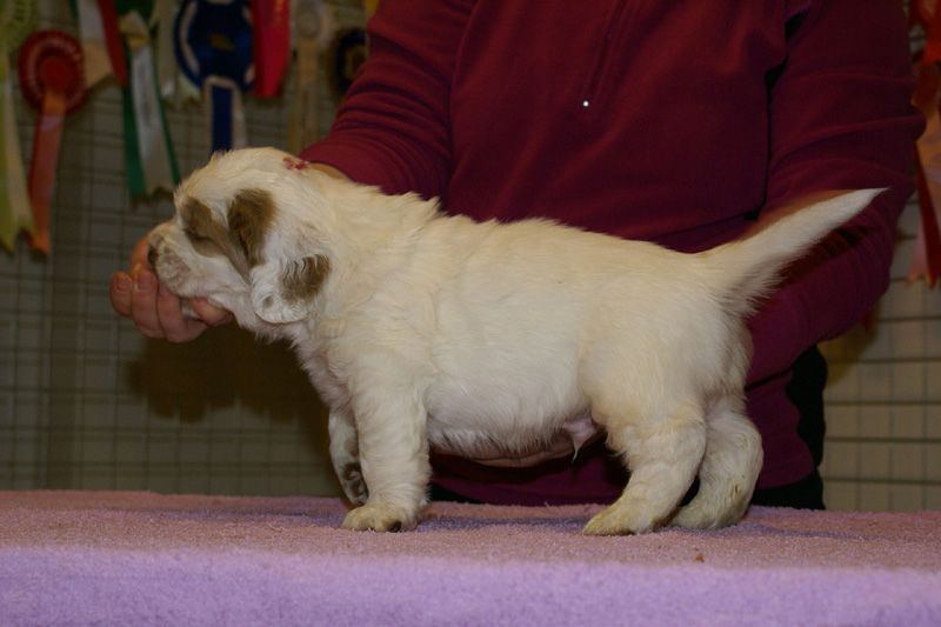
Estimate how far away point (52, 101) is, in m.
2.145
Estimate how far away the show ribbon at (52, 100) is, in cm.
216.0
